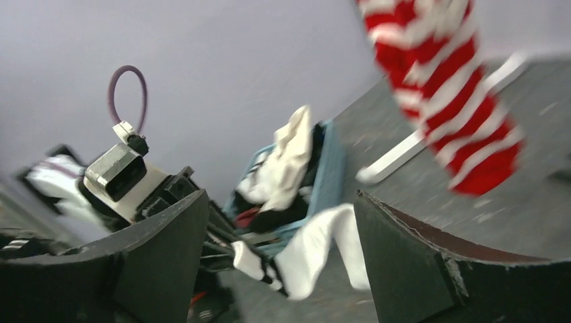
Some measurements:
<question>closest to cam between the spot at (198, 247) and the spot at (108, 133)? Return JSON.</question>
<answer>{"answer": "spot at (198, 247)"}</answer>
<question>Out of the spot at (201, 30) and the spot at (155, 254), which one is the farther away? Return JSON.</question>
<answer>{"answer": "spot at (201, 30)"}</answer>
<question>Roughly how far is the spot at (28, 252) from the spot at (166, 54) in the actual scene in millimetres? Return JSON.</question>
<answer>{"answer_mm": 493}</answer>
